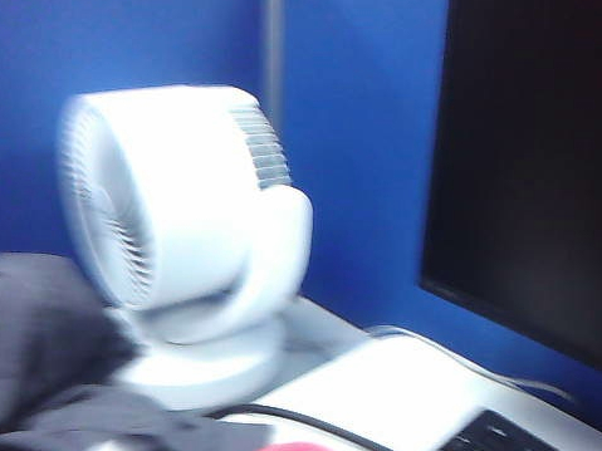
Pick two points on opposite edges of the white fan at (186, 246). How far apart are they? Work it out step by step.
Actual span ~ 22.8 cm
Opposite edges: (82, 257), (309, 234)
Span in the image = sqrt((309 - 82)**2 + (257 - 234)**2) = 228 px
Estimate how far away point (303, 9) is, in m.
0.66
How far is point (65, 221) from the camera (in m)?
0.61
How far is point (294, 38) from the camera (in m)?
0.68
